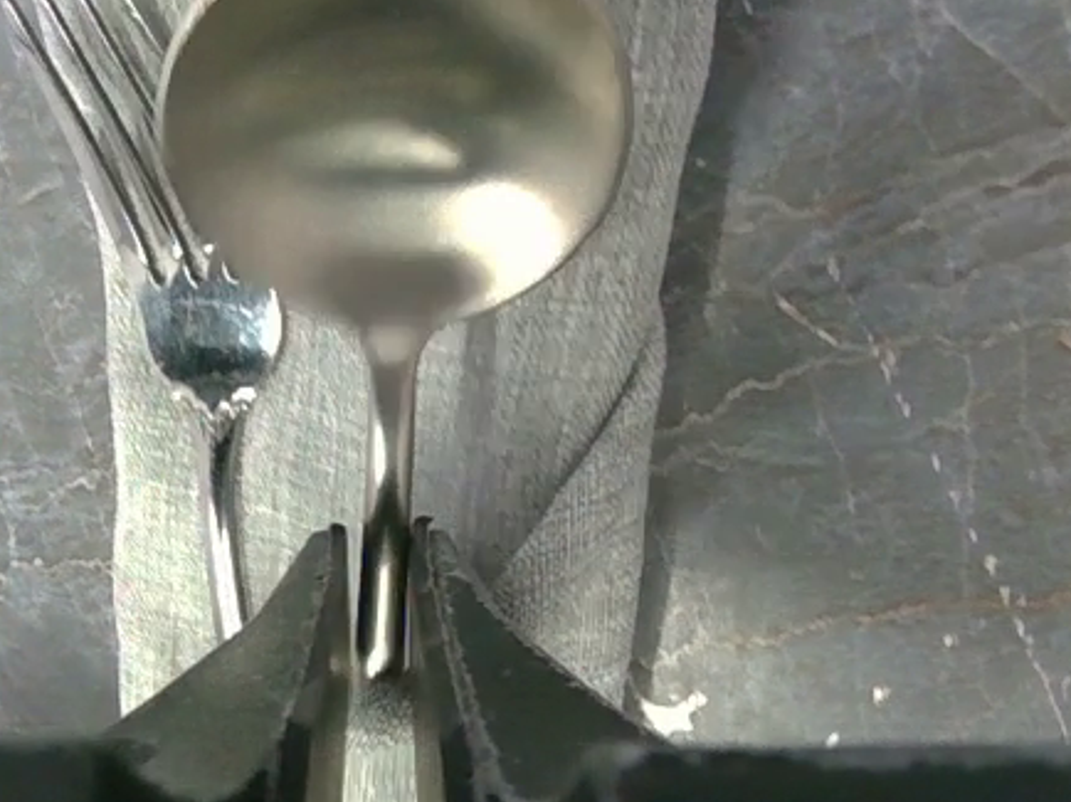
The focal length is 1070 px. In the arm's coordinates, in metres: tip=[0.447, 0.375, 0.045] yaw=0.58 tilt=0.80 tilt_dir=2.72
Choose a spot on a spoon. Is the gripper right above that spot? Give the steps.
Spoon: pixel (393, 109)
Where the gripper would land: (385, 549)
Offset right in the image ≈ 0.006 m
Offset up in the image ≈ 0.058 m
Image right, in the arm's axes = (cos(yaw), sin(yaw)) = (cos(0.58), sin(0.58)) = (0.836, 0.548)
Image up, in the arm's axes = (-sin(yaw), cos(yaw)) = (-0.548, 0.836)
Move = offset right × image right + offset up × image up = 0.006 × (0.836, 0.548) + 0.058 × (-0.548, 0.836) = (-0.027, 0.052) m
Target = tip + move = (0.447, 0.375) + (-0.027, 0.052) = (0.420, 0.427) m
Length of the move = √((-0.027)² + 0.052²) = 0.059 m
Lined up (within 0.02 m)? 0.059 ≥ 0.02, so no
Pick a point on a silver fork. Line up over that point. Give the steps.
Silver fork: pixel (210, 317)
Where the gripper would land: (385, 549)
Offset right in the image ≈ -0.039 m
Offset up in the image ≈ 0.029 m
Image right, in the arm's axes = (cos(yaw), sin(yaw)) = (cos(0.58), sin(0.58)) = (0.836, 0.548)
Image up, in the arm's axes = (-sin(yaw), cos(yaw)) = (-0.548, 0.836)
Move = offset right × image right + offset up × image up = -0.039 × (0.836, 0.548) + 0.029 × (-0.548, 0.836) = (-0.048, 0.003) m
Target = tip + move = (0.447, 0.375) + (-0.048, 0.003) = (0.399, 0.378) m
Length of the move = √((-0.048)² + 0.003²) = 0.048 m
Lined up already (within 0.02 m)? 0.048 ≥ 0.02, so no
